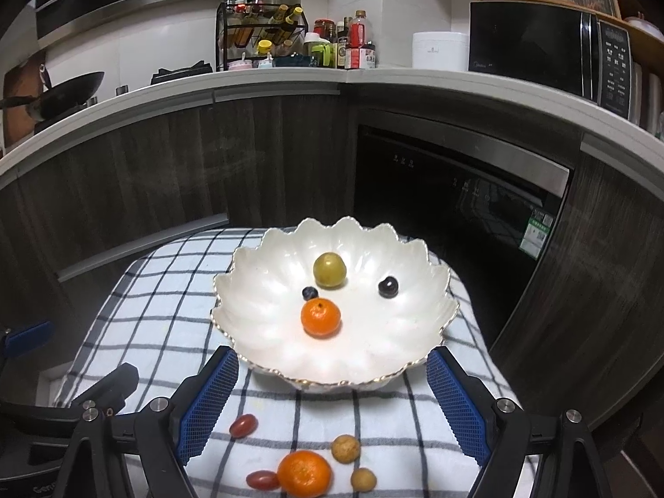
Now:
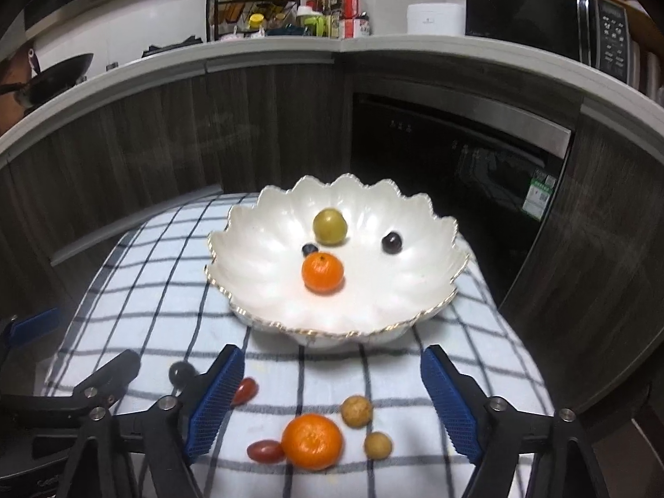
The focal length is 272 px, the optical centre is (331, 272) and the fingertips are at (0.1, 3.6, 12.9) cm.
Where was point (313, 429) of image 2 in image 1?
[305, 464]
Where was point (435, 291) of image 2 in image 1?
[426, 338]
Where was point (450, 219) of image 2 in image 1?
[444, 266]
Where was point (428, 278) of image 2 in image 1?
[420, 324]
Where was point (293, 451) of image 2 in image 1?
[287, 481]
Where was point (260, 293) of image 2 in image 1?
[262, 335]
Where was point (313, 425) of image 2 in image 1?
[305, 461]
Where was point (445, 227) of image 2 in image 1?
[439, 274]
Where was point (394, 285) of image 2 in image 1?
[387, 329]
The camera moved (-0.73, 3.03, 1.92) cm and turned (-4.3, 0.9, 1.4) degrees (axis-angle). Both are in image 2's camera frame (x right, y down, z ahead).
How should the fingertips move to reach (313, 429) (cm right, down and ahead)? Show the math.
In image 1: (305, 464)
Lens distortion: too large to triangulate
Estimated depth: about 16.8 cm
Right of the camera: about -1.3 cm
Down from the camera: about 11.0 cm
From the fingertips = (right, down, depth) - fingertips = (-1.3, 11.0, 16.8) - (0.1, 3.6, 12.9) = (-1.4, 7.4, 3.9) cm
Is that point where the fingertips would close? no
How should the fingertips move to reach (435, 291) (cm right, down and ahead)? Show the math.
In image 1: (426, 338)
Lens distortion: too large to triangulate
Estimated depth: about 26.8 cm
Right of the camera: about 10.9 cm
Down from the camera: about 2.0 cm
From the fingertips = (right, down, depth) - fingertips = (10.9, 2.0, 26.8) - (0.1, 3.6, 12.9) = (10.8, -1.6, 13.9) cm
Is that point where the fingertips would close? no
